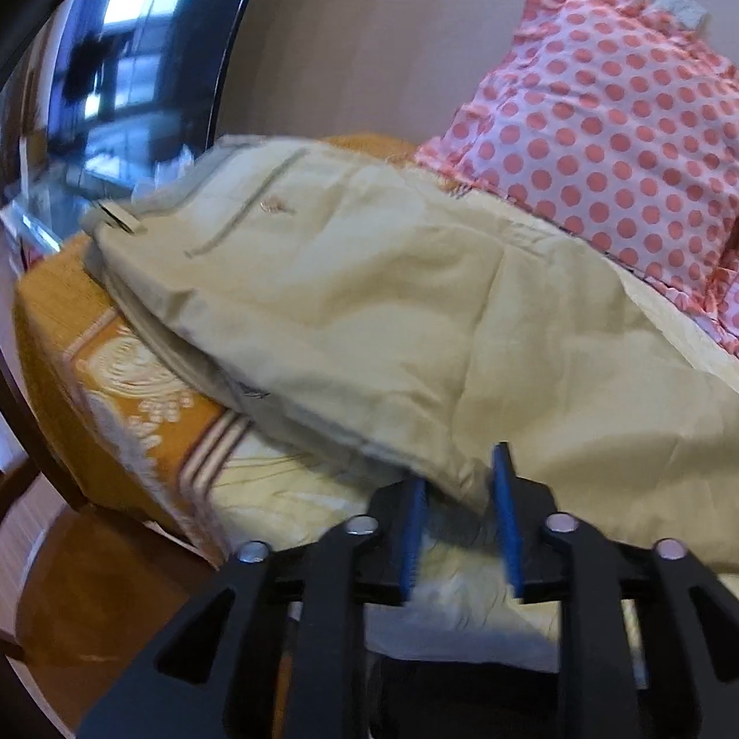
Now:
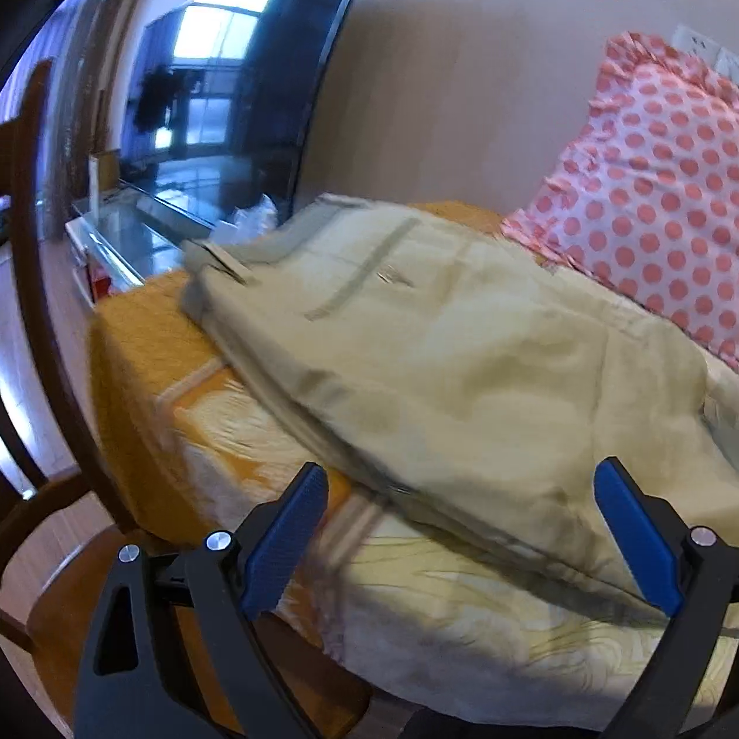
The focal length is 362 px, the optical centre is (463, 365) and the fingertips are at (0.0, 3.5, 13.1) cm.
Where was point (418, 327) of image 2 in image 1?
[293, 252]
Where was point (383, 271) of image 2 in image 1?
[266, 203]
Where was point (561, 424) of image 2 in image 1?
[434, 336]
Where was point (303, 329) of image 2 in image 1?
[184, 266]
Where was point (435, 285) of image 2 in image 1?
[316, 210]
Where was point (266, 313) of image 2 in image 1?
[150, 257]
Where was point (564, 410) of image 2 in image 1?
[440, 322]
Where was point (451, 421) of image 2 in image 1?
[314, 333]
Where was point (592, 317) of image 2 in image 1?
[488, 234]
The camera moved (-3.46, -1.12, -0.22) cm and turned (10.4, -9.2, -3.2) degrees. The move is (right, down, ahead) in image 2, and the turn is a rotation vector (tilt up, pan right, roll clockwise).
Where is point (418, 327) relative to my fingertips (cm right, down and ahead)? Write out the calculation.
In image 1: (293, 252)
Lens distortion: too large to triangulate
Estimated depth ~ 19.2 cm
Right of the camera = (x - centre x) * depth / focal length = (418 - 463) * 19.2 / 362 = -2.4 cm
Down from the camera = (y - centre y) * depth / focal length = (327 - 365) * 19.2 / 362 = -2.0 cm
Offset = (right, down, depth) - fingertips = (-2.4, -2.0, 19.2) - (0.0, 3.5, 13.1) = (-2.4, -5.5, 6.1) cm
Would the fingertips close on that exact spot? no
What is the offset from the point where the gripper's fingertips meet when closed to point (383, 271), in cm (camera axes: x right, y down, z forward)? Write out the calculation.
In image 1: (266, 203)
Lens distortion: too large to triangulate
Estimated depth ~ 21.8 cm
Right of the camera ~ -5.0 cm
Down from the camera ~ -5.9 cm
Offset = (right, down, depth) - fingertips = (-5.0, -5.9, 21.8) - (0.0, 3.5, 13.1) = (-5.0, -9.4, 8.7) cm
Would the fingertips close on that exact spot? no
